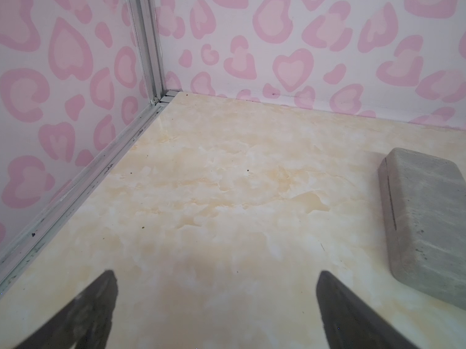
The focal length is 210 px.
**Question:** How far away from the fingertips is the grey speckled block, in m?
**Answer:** 0.202 meters

